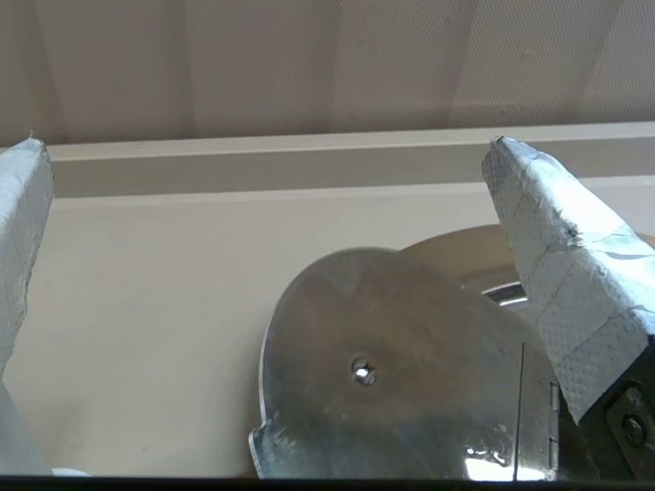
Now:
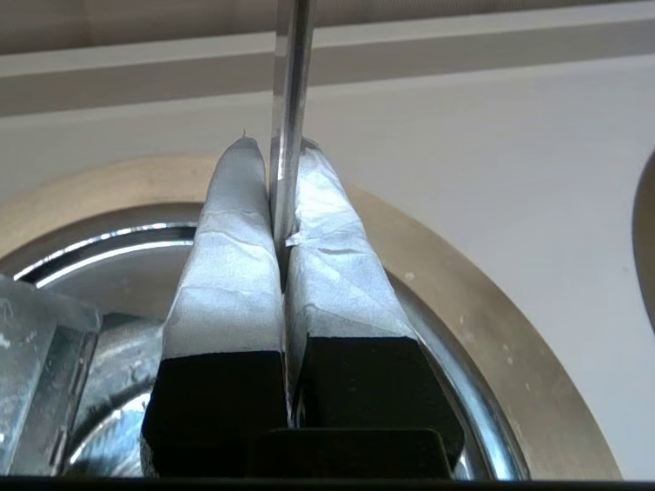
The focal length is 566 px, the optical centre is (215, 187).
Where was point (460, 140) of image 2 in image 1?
out of view
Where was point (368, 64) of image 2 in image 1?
out of view
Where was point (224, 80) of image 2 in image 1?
[584, 164]
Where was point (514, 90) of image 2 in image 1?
out of view
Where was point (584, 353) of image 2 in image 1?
out of view
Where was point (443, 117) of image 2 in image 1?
out of view
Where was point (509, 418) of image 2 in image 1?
out of view
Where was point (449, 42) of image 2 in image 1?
out of view
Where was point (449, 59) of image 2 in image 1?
out of view
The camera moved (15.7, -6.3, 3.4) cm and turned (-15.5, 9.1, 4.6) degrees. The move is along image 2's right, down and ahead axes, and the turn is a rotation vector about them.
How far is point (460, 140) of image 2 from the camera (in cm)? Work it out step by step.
In image 1: out of view, so can't triangulate
Depth ≈ 29.7 cm
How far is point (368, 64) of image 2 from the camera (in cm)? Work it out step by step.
In image 1: out of view, so can't triangulate
Depth ≈ 31.8 cm
